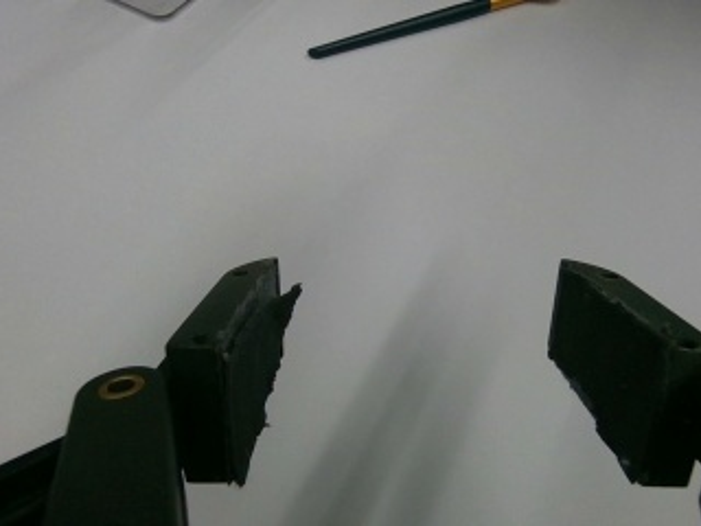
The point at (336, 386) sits 16.7 cm from the camera.
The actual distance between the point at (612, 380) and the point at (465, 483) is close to 9.0 cm.
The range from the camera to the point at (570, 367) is 9.3 cm.
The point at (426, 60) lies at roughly 24.6 cm from the camera.
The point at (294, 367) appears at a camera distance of 17.1 cm.
